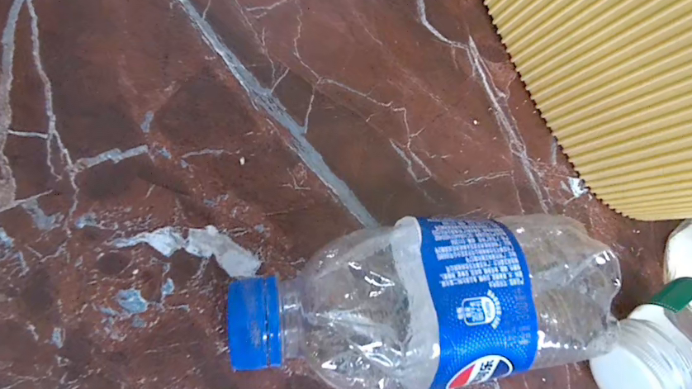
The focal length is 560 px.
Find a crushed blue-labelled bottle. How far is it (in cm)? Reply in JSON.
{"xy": [426, 306], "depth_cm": 20.2}
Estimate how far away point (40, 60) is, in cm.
21.0
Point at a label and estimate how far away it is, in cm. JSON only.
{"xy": [476, 265], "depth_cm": 21.2}
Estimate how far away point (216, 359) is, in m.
0.212
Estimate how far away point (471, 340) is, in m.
0.201
